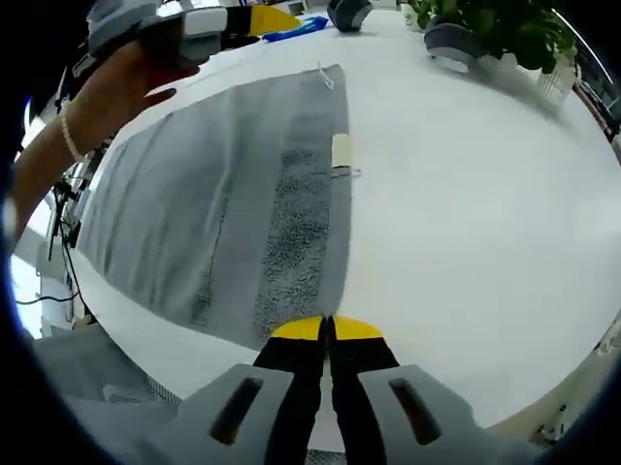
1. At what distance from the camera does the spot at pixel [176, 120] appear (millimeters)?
About 274 millimeters
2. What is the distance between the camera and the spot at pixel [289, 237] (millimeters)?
About 146 millimeters
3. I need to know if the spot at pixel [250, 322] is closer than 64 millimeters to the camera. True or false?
False
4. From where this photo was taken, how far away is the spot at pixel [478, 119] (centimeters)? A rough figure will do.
About 16 centimeters
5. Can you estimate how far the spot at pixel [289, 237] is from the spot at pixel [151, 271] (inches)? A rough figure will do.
About 6 inches
